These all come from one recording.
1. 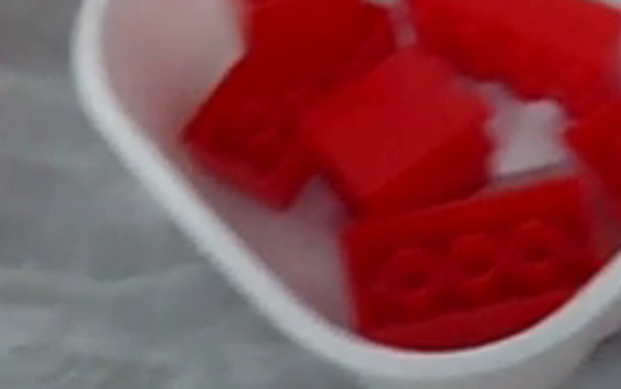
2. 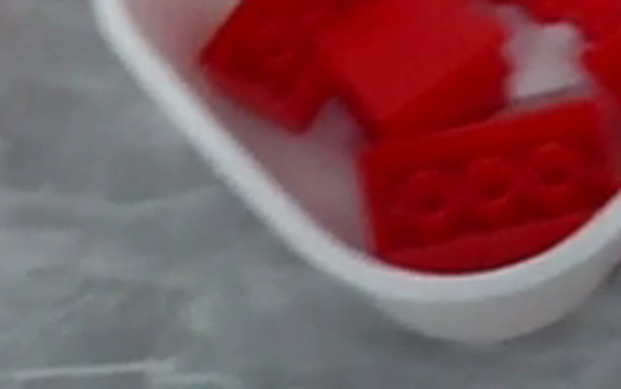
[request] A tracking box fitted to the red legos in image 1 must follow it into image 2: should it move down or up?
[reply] up
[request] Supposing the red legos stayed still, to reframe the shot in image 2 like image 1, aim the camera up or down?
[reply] up
